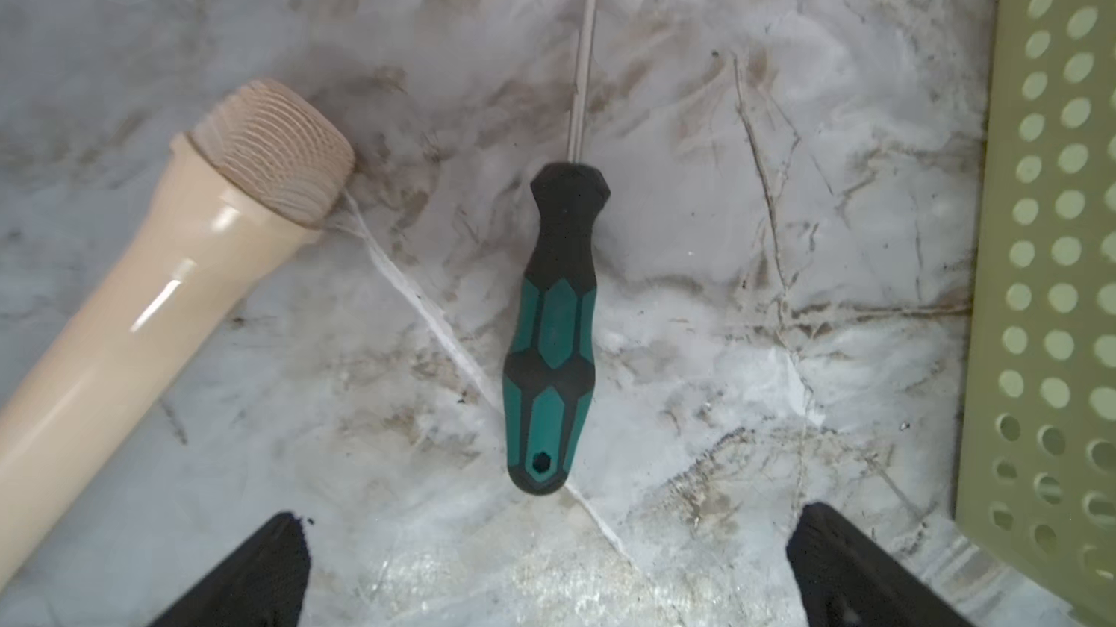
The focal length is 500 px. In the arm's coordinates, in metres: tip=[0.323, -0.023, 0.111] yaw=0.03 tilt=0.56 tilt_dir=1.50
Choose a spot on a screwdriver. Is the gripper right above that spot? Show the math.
Screwdriver: at (552, 327)
Going straight down, the gripper lands at: (538, 423)
Offset right in the image ≈ 0.005 m
Offset up in the image ≈ 0.030 m
Image right, in the arm's axes = (cos(yaw), sin(yaw)) = (cos(0.03), sin(0.03)) = (1.000, 0.030)
Image up, in the arm's axes = (-sin(yaw), cos(yaw)) = (-0.030, 1.000)
Move = offset right × image right + offset up × image up = 0.005 × (1.000, 0.030) + 0.030 × (-0.030, 1.000) = (0.004, 0.030) m
New position = tip + move = (0.323, -0.023) + (0.004, 0.030) = (0.327, 0.007) m
Distance to move = √(0.004² + 0.030²) = 0.030 m
Lined up (within 0.02 m)? 0.030 ≥ 0.02, so no
